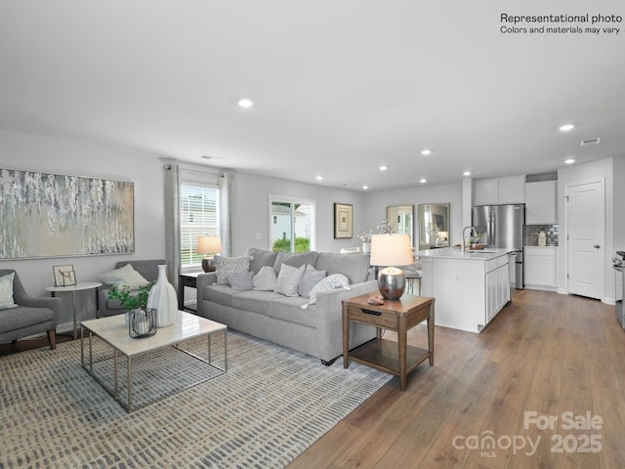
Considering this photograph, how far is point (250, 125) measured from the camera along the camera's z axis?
346 cm

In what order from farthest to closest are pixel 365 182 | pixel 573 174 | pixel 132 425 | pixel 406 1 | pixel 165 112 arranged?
pixel 365 182, pixel 573 174, pixel 165 112, pixel 132 425, pixel 406 1

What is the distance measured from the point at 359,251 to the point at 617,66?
458cm

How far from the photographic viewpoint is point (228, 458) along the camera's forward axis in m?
1.76

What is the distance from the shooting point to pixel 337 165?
18.3 ft

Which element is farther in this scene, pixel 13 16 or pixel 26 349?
pixel 26 349

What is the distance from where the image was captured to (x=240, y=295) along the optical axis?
3.77 meters

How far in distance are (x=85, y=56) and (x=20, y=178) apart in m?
2.53

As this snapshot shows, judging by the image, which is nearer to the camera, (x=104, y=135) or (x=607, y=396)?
(x=607, y=396)

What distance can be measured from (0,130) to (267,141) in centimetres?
298

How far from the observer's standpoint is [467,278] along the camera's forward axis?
3.90 meters

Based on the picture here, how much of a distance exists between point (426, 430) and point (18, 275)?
452 centimetres

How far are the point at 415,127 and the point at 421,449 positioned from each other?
3022 millimetres

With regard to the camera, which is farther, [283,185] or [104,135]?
[283,185]

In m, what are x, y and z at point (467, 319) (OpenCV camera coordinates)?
(1.90, 1.04, 3.90)

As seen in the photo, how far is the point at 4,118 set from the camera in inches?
127

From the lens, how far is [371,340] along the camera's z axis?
3.31 metres

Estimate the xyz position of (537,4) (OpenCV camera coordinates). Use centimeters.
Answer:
(116, -118, 163)

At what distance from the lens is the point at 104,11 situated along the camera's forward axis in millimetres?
1676

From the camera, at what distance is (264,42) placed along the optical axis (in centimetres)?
196

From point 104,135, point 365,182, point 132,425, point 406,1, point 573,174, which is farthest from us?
point 365,182

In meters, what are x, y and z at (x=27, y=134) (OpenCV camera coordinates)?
(-3.37, -1.19, 3.76)

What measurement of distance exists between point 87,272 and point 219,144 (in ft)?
8.04
